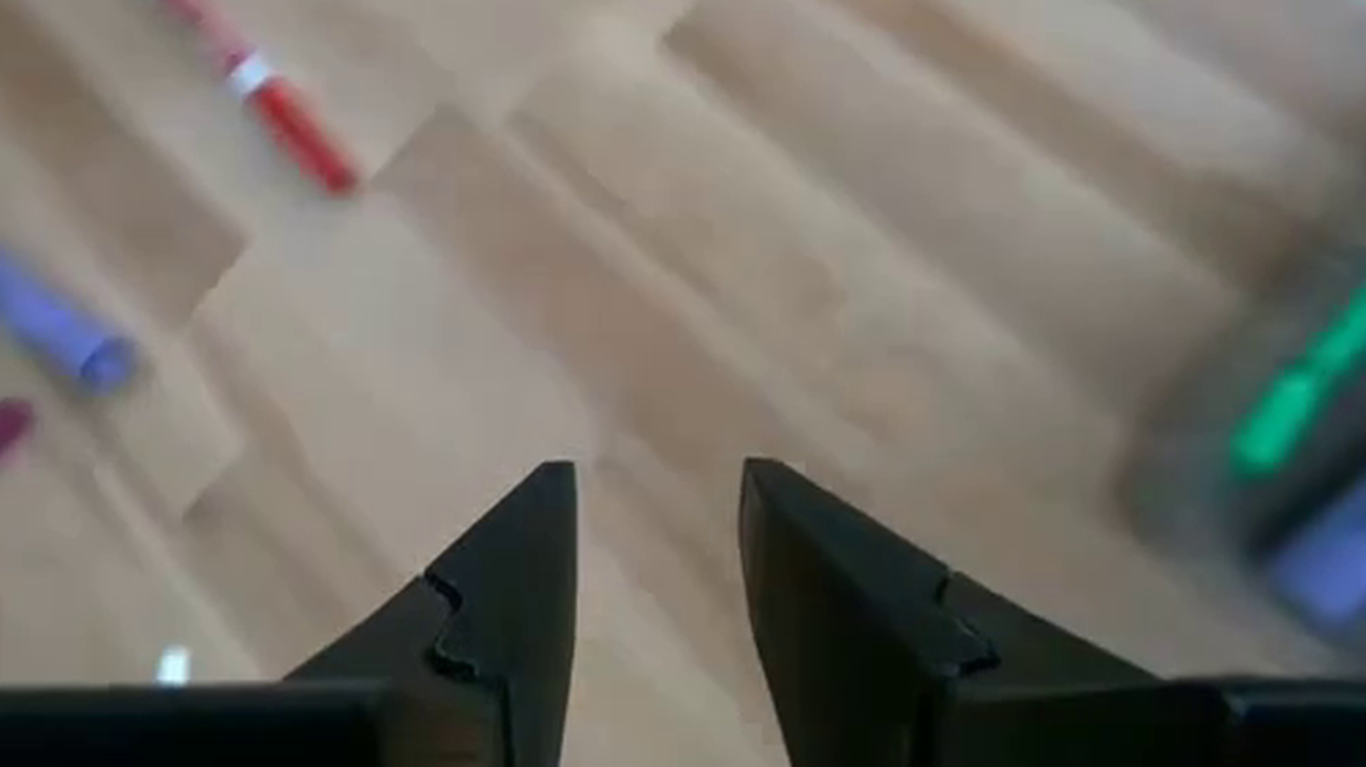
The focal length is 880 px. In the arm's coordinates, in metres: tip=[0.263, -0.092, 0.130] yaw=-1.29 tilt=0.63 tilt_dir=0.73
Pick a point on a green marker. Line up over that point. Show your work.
Green marker: at (1269, 433)
Where the gripper would land: (775, 507)
Error right in the image ≈ 0.110 m
Error up in the image ≈ 0.015 m
Image right, in the arm's axes = (cos(yaw), sin(yaw)) = (cos(-1.29), sin(-1.29)) = (0.277, -0.961)
Image up, in the arm's axes = (-sin(yaw), cos(yaw)) = (0.961, 0.277)
Move = error right × image right + error up × image up = 0.110 × (0.277, -0.961) + 0.015 × (0.961, 0.277) = (0.045, -0.102) m
Goal = tip + move = (0.263, -0.092) + (0.045, -0.102) = (0.308, -0.194) m
Length of the move = √(0.045² + (-0.102)²) = 0.111 m
Lined up to begin with (within 0.02 m)? 0.111 ≥ 0.02, so no
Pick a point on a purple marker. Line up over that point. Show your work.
Purple marker: at (80, 344)
Where the gripper would land: (775, 507)
Error right in the image ≈ -0.222 m
Error up in the image ≈ 0.053 m
Image right, in the arm's axes = (cos(yaw), sin(yaw)) = (cos(-1.29), sin(-1.29)) = (0.277, -0.961)
Image up, in the arm's axes = (-sin(yaw), cos(yaw)) = (0.961, 0.277)
Move = error right × image right + error up × image up = -0.222 × (0.277, -0.961) + 0.053 × (0.961, 0.277) = (-0.011, 0.228) m
Goal = tip + move = (0.263, -0.092) + (-0.011, 0.228) = (0.252, 0.136) m
Length of the move = √((-0.011)² + 0.228²) = 0.228 m
Lined up to begin with (within 0.02 m)? 0.228 ≥ 0.02, so no
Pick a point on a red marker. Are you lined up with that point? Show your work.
Red marker: at (268, 93)
Where the gripper would land: (775, 507)
Error right in the image ≈ -0.162 m
Error up in the image ≈ 0.138 m
Image right, in the arm's axes = (cos(yaw), sin(yaw)) = (cos(-1.29), sin(-1.29)) = (0.277, -0.961)
Image up, in the arm's axes = (-sin(yaw), cos(yaw)) = (0.961, 0.277)
Move = error right × image right + error up × image up = -0.162 × (0.277, -0.961) + 0.138 × (0.961, 0.277) = (0.088, 0.194) m
Goal = tip + move = (0.263, -0.092) + (0.088, 0.194) = (0.351, 0.102) m
Length of the move = √(0.088² + 0.194²) = 0.213 m
Lined up (within 0.02 m)? 0.213 ≥ 0.02, so no
